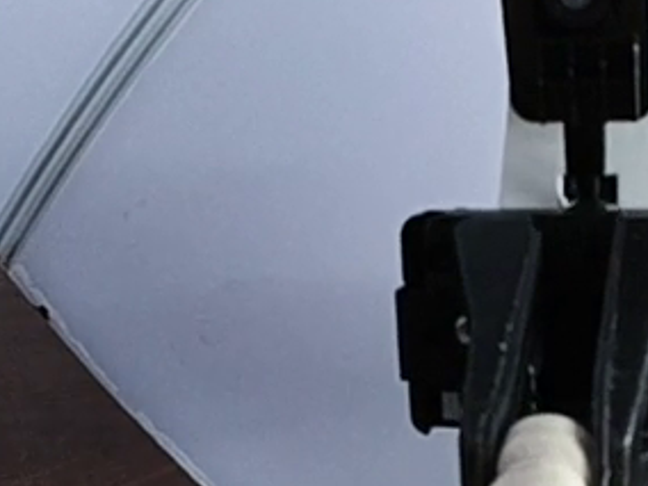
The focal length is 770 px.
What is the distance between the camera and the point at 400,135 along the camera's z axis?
0.677m

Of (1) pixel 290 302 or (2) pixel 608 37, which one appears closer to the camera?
(2) pixel 608 37

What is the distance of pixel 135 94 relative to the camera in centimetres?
78.1

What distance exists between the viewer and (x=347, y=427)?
659 millimetres

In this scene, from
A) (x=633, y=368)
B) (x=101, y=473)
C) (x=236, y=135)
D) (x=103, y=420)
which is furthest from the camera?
(x=236, y=135)

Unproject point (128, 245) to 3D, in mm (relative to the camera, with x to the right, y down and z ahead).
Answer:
(-196, 2, 758)

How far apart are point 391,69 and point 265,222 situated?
180 mm

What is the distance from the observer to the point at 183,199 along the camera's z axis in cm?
74.4

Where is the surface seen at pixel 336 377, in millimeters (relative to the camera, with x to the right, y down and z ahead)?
(10, 117, 668)

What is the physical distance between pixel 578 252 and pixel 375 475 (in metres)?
0.508

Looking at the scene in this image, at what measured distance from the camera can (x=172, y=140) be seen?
75.8cm

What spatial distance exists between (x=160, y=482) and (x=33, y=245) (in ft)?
1.078

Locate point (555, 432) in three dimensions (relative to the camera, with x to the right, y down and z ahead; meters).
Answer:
(0.036, 0.030, 0.116)

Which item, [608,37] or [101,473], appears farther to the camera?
[101,473]

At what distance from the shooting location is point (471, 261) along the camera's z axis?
6.56 inches

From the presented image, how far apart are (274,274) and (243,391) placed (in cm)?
11.0

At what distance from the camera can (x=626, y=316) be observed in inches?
5.46

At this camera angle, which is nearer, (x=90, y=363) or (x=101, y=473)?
(x=101, y=473)

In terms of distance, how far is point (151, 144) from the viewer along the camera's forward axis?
765 millimetres

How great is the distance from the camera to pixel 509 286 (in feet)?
0.507

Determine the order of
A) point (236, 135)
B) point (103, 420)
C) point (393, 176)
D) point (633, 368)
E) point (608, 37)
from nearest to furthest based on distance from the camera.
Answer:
1. point (633, 368)
2. point (608, 37)
3. point (103, 420)
4. point (393, 176)
5. point (236, 135)

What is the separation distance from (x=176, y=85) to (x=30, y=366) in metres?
0.312

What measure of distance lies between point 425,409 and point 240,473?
1.688 feet
